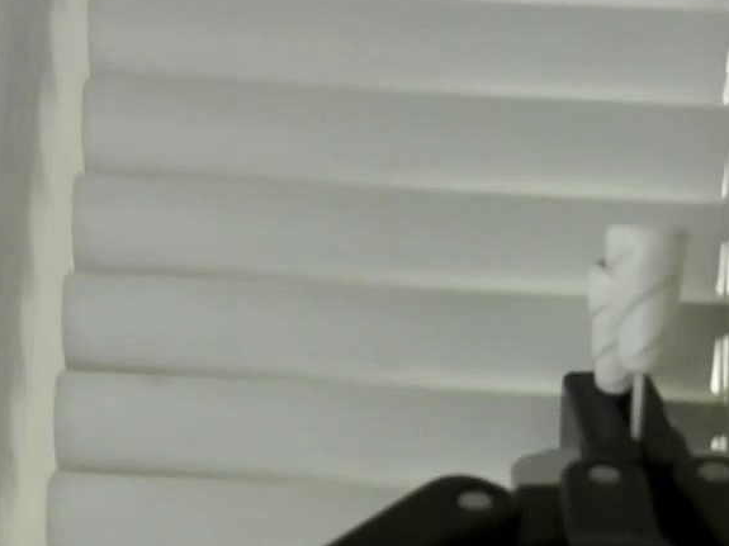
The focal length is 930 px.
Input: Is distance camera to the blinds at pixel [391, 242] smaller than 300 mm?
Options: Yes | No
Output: Yes
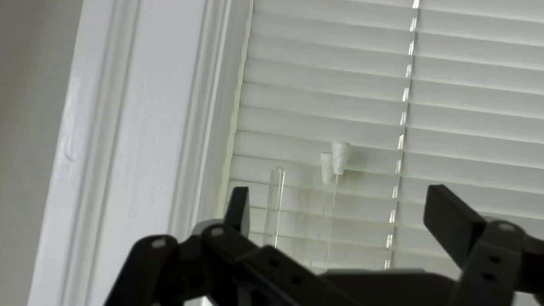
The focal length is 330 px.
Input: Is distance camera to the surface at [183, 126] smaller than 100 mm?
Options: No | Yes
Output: No
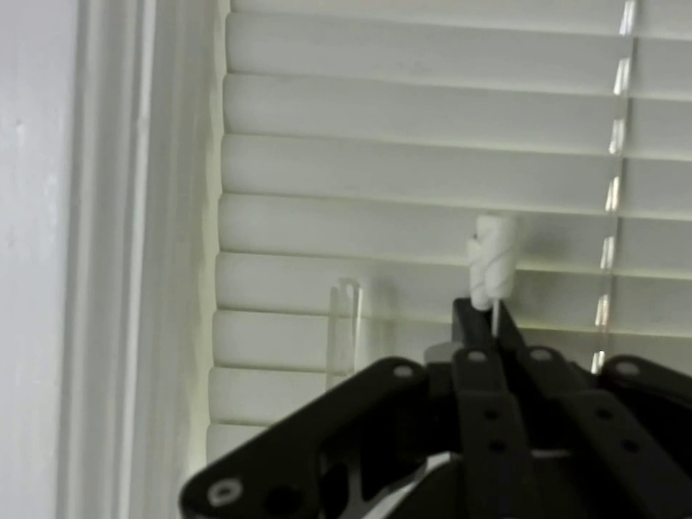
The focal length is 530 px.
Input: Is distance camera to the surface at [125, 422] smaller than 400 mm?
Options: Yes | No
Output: Yes
